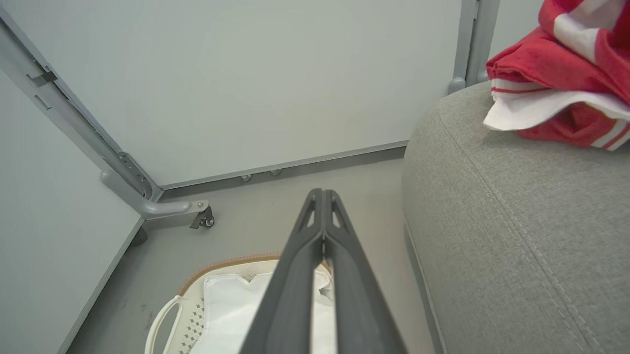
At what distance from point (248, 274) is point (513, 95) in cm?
47.7

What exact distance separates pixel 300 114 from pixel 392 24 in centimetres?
29.4

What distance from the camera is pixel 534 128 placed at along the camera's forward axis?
218 mm

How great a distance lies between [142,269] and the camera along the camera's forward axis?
68.5cm

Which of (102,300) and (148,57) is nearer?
(148,57)

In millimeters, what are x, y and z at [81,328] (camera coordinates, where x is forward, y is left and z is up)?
(585, 596, -391)

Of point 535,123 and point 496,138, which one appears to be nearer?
point 535,123

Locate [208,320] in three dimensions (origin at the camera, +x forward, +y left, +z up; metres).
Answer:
(0.453, 0.200, -0.274)

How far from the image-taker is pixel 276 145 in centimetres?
71.6

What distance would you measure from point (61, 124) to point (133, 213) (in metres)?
0.29

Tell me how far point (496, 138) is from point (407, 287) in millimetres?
346

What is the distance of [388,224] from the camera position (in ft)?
1.95

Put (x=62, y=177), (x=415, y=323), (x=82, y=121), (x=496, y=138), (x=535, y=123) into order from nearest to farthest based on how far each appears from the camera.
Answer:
(x=535, y=123) → (x=496, y=138) → (x=415, y=323) → (x=62, y=177) → (x=82, y=121)

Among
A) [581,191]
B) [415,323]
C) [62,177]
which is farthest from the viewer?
[62,177]

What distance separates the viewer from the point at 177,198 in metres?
0.89

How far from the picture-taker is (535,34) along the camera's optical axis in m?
0.21

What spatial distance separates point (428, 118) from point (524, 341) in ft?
0.92

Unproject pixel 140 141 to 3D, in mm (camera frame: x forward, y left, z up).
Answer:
(708, 516, 105)

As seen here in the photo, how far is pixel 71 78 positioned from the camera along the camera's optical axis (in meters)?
0.58

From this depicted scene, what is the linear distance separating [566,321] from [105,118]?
3.083 ft

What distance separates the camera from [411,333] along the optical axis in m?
0.42

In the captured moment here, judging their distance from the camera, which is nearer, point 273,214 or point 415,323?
point 415,323

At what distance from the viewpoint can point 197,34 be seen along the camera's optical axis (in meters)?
0.52
